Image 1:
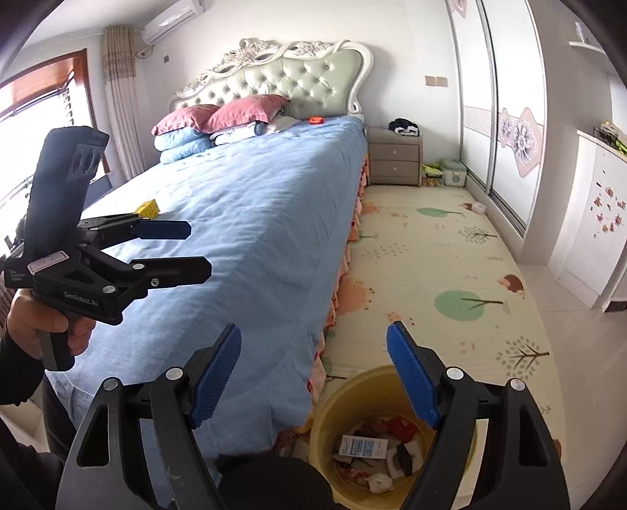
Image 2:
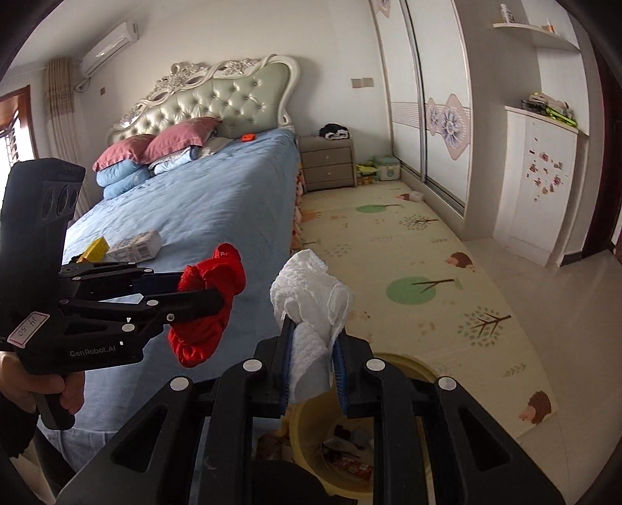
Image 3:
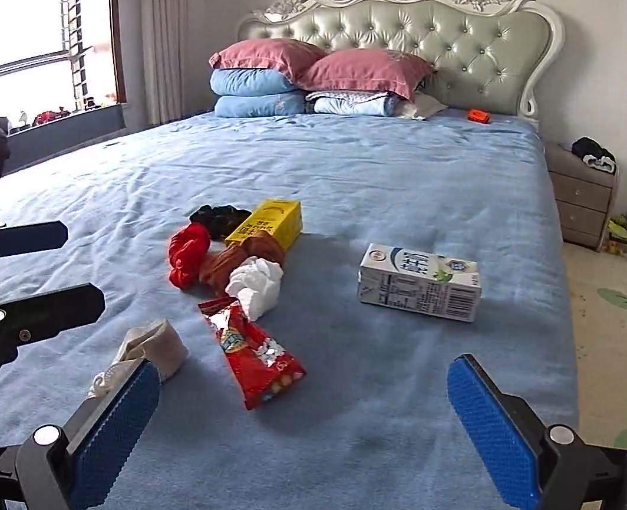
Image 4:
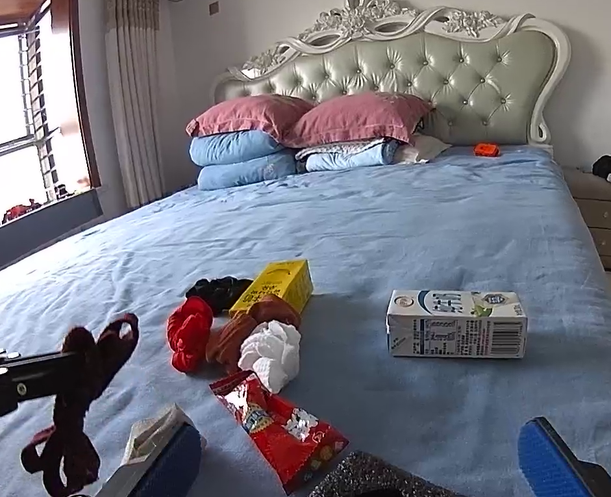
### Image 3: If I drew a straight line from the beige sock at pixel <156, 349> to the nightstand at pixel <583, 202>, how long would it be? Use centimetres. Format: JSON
{"estimate_cm": 183.4}

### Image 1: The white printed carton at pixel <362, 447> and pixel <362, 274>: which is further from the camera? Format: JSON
{"estimate": "pixel <362, 274>"}

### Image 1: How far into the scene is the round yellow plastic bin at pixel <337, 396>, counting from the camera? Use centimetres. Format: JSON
{"estimate_cm": 37.4}

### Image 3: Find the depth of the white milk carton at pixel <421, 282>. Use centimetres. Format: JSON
{"estimate_cm": 30.0}

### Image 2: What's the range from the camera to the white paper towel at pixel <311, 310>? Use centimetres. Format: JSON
{"estimate_cm": 10.1}

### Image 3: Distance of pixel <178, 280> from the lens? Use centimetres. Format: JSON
{"estimate_cm": 35.6}

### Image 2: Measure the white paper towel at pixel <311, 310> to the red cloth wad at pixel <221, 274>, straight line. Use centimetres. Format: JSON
{"estimate_cm": 8.5}

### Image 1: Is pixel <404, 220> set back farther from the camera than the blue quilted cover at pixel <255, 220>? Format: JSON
{"estimate": true}

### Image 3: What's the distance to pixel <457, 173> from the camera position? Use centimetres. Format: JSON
{"estimate_cm": 72.1}

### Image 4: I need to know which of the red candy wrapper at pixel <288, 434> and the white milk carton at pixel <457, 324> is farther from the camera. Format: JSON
{"estimate": "white milk carton"}

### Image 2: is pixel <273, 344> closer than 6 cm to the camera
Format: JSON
{"estimate": false}

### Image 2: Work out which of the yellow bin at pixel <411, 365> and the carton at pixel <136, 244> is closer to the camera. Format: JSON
{"estimate": "carton"}

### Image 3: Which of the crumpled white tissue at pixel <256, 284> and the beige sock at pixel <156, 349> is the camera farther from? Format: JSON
{"estimate": "crumpled white tissue"}

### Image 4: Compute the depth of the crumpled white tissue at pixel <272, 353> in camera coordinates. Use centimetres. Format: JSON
{"estimate_cm": 27.7}

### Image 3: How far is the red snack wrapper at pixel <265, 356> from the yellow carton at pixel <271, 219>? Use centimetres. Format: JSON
{"estimate_cm": 20.4}

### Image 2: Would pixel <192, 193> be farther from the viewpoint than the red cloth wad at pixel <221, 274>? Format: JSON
{"estimate": true}

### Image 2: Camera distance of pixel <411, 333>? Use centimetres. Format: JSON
{"estimate_cm": 72.3}

